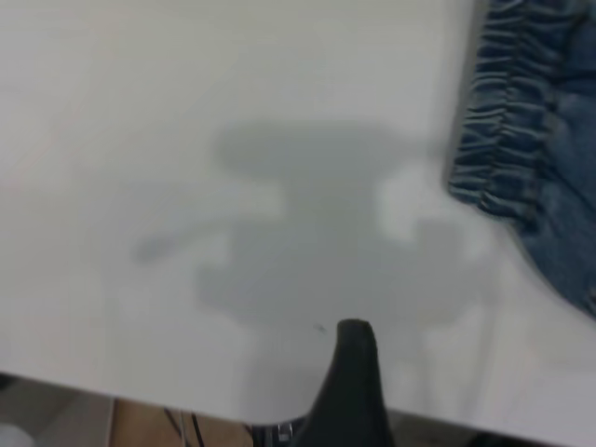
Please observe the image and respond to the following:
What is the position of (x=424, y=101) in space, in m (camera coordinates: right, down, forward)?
(0.061, -0.066, 0.294)

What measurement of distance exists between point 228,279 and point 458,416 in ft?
0.453

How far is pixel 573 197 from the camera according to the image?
0.868ft

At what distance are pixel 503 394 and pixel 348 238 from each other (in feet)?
0.372

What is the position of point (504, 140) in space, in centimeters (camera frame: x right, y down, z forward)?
(9.0, -4.1, 25.9)

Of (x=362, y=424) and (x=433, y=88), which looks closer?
(x=362, y=424)

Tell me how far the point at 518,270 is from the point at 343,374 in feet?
0.730

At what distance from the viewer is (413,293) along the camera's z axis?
0.295 meters

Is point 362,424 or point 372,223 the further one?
point 372,223

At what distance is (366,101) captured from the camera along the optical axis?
293mm

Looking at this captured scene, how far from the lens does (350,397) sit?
3.67 inches

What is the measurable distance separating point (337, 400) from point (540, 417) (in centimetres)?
24.7

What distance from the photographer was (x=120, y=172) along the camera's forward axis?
28.9 cm

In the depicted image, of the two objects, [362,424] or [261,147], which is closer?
[362,424]

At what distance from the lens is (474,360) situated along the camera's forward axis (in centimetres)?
29.7

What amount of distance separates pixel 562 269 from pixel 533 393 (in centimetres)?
6.9

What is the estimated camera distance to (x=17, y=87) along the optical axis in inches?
11.31

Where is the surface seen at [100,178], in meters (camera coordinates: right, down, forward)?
(-0.103, -0.026, 0.289)

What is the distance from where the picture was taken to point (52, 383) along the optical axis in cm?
29.2

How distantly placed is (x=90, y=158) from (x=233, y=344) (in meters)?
0.118

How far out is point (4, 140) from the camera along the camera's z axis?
11.30 inches
